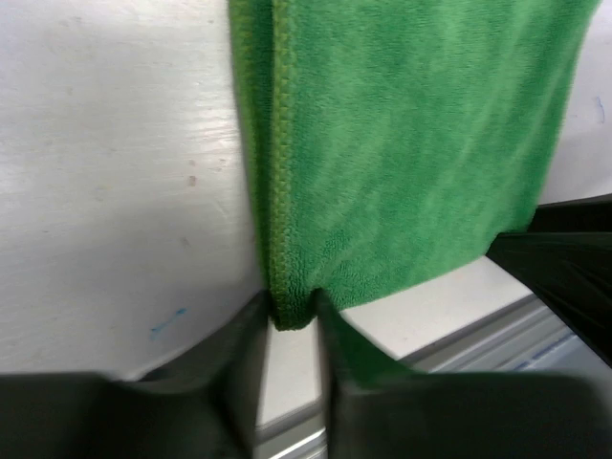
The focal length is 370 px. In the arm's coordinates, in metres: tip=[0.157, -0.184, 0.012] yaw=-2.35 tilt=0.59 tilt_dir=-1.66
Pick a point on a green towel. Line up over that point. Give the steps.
Green towel: at (400, 120)
Going straight down, the gripper lands at: (291, 294)
Gap right in the image ≈ 0.045 m
Gap up in the image ≈ 0.064 m
Image right, in the arm's axes = (cos(yaw), sin(yaw)) = (cos(-2.35), sin(-2.35)) = (-0.703, -0.711)
Image up, in the arm's axes = (-sin(yaw), cos(yaw)) = (0.711, -0.703)
Move = gap right × image right + gap up × image up = 0.045 × (-0.703, -0.711) + 0.064 × (0.711, -0.703) = (0.014, -0.077) m
Target = tip + move = (0.157, -0.184) + (0.014, -0.077) = (0.171, -0.261) m
Length of the move = √(0.014² + (-0.077)²) = 0.078 m
Lined up before moving (within 0.02 m)? 0.078 ≥ 0.02, so no
